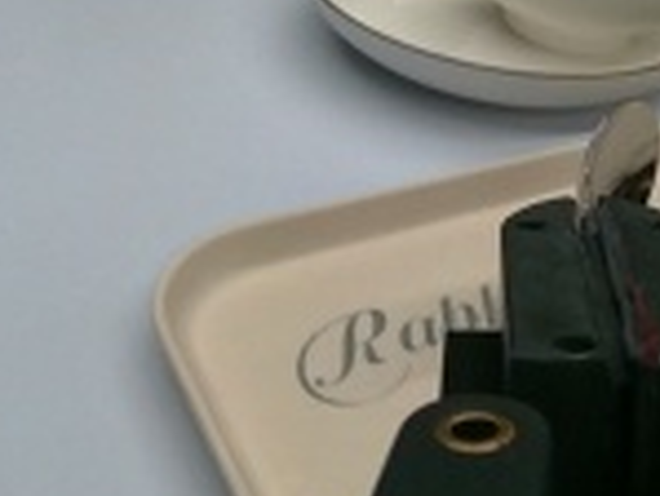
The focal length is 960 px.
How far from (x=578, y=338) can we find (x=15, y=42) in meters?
0.356

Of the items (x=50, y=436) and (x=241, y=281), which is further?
(x=241, y=281)

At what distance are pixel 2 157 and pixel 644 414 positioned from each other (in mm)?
292

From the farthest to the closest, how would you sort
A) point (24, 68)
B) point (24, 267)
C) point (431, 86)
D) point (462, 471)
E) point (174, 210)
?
point (24, 68) > point (431, 86) > point (174, 210) > point (24, 267) > point (462, 471)

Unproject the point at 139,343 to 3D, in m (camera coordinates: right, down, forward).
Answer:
(-0.049, 0.025, 0.268)

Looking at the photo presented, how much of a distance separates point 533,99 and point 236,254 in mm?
129

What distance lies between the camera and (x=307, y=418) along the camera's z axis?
0.796ft

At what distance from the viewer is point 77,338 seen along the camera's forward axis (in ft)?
0.883

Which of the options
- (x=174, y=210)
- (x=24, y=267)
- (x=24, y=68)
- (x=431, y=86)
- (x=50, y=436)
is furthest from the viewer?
(x=24, y=68)

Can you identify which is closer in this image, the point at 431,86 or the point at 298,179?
the point at 298,179

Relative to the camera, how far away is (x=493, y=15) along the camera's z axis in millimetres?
419

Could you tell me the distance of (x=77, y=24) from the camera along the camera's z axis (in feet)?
1.350

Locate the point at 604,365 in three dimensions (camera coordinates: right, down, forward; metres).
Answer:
(0.023, 0.010, 0.079)

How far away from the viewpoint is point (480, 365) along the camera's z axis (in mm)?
92

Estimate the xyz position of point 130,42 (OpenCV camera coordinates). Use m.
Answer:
(-0.078, -0.083, 0.402)

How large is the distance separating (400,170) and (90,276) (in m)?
0.110

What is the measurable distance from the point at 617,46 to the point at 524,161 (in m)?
0.099

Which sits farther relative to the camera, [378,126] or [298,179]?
[378,126]

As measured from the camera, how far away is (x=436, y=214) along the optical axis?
0.305 meters

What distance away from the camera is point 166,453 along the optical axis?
0.238 metres

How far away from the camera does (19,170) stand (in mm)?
330

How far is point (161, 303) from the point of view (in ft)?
0.847

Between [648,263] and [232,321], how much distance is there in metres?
0.185
